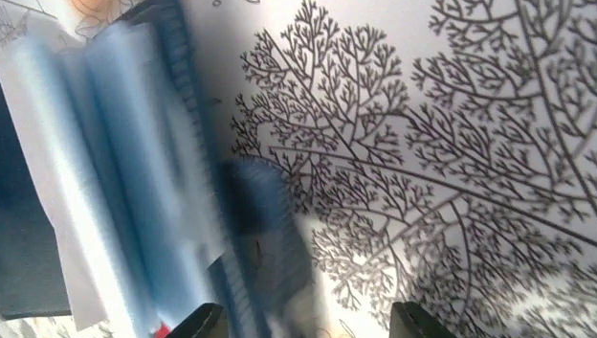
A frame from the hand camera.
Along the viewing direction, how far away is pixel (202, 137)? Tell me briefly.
Measured from the camera, pixel (202, 137) is 10.7 cm away.

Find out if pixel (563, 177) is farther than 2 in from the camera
yes

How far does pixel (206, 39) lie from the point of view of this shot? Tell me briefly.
Pixel (206, 39) appears at a camera distance of 11.0 cm.

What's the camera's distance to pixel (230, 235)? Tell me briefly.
Measured from the camera, pixel (230, 235) is 11.2 cm away.

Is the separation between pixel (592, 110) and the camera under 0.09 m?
yes

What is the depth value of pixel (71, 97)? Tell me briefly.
In this image, the depth of pixel (71, 97) is roughly 10.1 cm.

